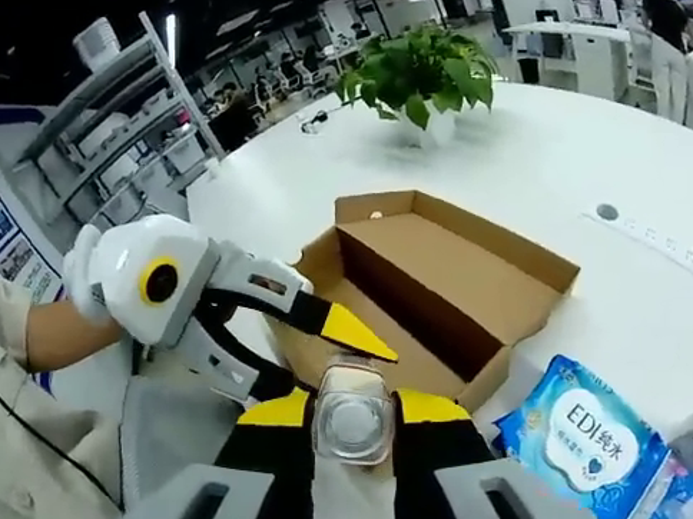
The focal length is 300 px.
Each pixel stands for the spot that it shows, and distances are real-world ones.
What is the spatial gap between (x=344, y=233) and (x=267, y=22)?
6.500m

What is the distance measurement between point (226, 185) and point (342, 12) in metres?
5.800

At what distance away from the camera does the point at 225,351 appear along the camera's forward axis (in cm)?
17.0

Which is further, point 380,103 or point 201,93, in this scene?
point 201,93

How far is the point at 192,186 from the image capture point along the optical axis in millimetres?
1418

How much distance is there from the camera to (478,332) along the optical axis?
0.245 m

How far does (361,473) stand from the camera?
0.260m

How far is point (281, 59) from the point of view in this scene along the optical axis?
16.641 ft

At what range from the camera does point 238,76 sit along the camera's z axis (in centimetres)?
498.0

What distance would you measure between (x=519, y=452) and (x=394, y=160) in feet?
2.136

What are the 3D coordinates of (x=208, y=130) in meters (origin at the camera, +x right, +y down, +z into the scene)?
(-0.990, -0.920, 1.857)

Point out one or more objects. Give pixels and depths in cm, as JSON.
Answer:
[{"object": "open cardboard shoe box", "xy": [460, 282], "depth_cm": 30.3}, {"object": "potted plant", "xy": [424, 67], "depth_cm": 51.4}, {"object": "round white table", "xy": [567, 169], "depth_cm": 44.5}]

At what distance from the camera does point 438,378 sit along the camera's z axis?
1.000ft

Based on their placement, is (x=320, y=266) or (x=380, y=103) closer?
(x=320, y=266)

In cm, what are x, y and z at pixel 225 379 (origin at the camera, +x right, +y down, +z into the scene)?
(-7.5, 7.4, 16.5)

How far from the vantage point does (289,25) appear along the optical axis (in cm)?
470.5

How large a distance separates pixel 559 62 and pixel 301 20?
4847 mm

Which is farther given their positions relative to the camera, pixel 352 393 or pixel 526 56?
pixel 526 56
